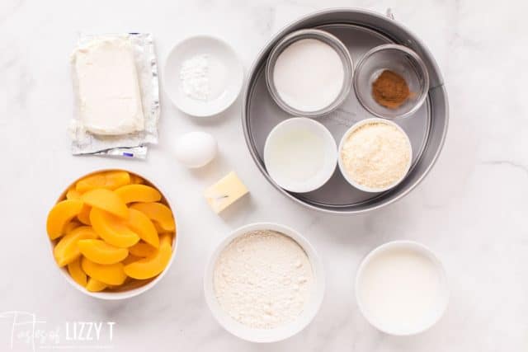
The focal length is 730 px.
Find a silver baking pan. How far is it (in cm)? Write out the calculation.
Location: (351, 110)
Edge pixels: (280, 33), (418, 183)
Size in the image = √((418 - 280)² + (183 - 33)²) = 204 px
True size ≈ 24.4 cm
Depth = focal length · true size / size in the image = 730 · 24.4 / 204 = 87.3 cm
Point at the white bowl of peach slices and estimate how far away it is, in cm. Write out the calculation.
Location: (112, 234)
Edge pixels: (79, 180), (145, 290)
Size in the image = √((145 - 79)² + (290 - 180)²) = 128 px
True size ≈ 14.7 cm
Depth = focal length · true size / size in the image = 730 · 14.7 / 128 = 83.8 cm
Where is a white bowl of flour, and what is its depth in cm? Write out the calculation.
Location: (264, 283)
Edge pixels: (214, 316), (313, 249)
Size in the image = √((313 - 214)² + (316 - 249)²) = 120 px
True size ≈ 14.0 cm
Depth = focal length · true size / size in the image = 730 · 14.0 / 120 = 85.2 cm
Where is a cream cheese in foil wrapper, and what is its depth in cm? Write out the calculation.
Location: (147, 100)
Edge pixels: (107, 155), (143, 33)
Size in the image = √((143 - 107)² + (155 - 33)²) = 127 px
True size ≈ 15.6 cm
Depth = focal length · true size / size in the image = 730 · 15.6 / 127 = 89.7 cm
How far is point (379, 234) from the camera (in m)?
0.896
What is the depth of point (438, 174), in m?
0.897
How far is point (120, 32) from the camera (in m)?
0.894
